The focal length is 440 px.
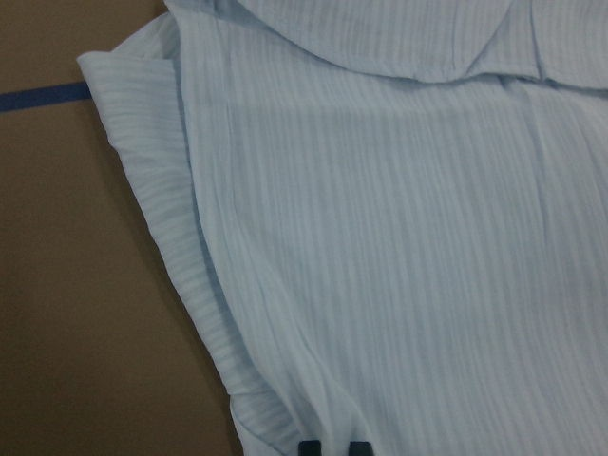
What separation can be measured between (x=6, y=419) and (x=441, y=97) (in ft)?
0.775

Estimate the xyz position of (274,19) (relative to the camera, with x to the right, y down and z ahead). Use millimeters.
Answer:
(-15, -106, 222)

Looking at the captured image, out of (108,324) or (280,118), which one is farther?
(280,118)

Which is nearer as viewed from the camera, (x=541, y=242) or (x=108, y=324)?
(x=108, y=324)

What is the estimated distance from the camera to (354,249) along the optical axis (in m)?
0.195

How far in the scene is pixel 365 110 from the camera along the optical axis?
0.707ft

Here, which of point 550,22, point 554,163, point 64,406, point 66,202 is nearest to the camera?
point 64,406

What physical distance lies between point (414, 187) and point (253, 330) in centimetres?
9.8

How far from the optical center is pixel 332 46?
22.4 centimetres

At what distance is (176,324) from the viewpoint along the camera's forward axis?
183 mm

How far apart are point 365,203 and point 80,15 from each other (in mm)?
172

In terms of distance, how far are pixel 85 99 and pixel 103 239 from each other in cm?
7.1

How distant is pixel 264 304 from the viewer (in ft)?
0.599

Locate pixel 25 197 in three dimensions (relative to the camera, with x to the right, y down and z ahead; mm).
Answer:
(-123, -15, 194)

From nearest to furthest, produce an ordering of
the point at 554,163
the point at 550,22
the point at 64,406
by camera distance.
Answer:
the point at 64,406
the point at 554,163
the point at 550,22

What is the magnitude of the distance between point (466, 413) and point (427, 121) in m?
0.134

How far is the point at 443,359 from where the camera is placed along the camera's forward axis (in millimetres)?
186

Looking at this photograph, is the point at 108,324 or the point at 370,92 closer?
the point at 108,324

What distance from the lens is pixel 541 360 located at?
7.52 inches

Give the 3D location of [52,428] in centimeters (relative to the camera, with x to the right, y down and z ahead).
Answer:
(-9.6, 7.6, 16.8)

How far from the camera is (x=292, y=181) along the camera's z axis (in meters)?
0.201

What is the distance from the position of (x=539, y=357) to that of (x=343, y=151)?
12.6cm

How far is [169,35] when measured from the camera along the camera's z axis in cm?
22.0
